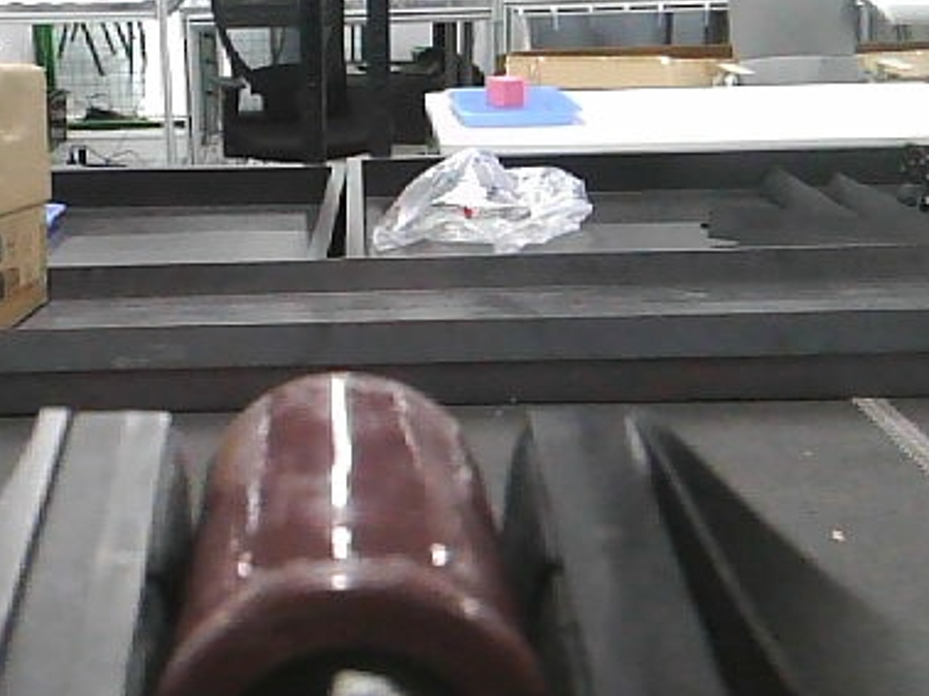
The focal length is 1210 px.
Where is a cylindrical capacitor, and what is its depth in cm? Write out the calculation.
Pixel: (350, 645)
Opposite edges: (188, 586), (507, 586)
Size in the image = 507 - 188 = 319 px
Real size ≈ 2.3 cm
Depth = focal length * real size / size in the image = 1210 * 2.3 / 319 = 8.7 cm
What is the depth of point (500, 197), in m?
1.68
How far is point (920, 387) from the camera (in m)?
0.98
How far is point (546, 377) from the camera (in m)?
0.97
